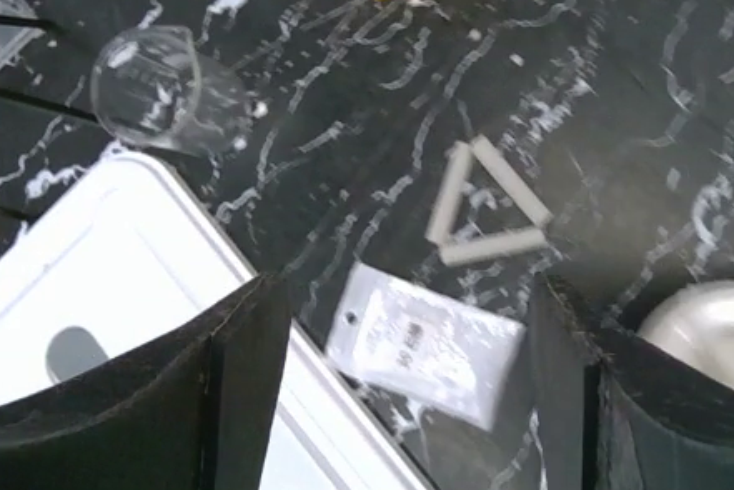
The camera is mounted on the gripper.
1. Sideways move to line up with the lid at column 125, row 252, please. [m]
From here, 0.170 meters left.
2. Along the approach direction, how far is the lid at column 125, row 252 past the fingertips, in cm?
I'd say 16.0 centimeters.
